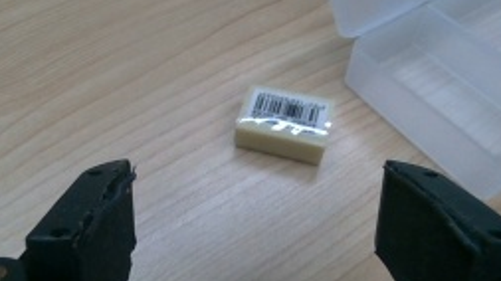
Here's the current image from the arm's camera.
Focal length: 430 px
Would the small white eraser at pixel (x=282, y=125) make it through a 68 mm-wide passage? True or false? Answer: True.
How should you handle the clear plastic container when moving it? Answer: Grip it gently by a side wall so the thin plastic doesn't bend or crack.
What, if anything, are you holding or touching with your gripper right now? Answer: Nothing; the gripper is open and its fingers are empty.
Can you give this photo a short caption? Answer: Small barcoded block on a wooden table
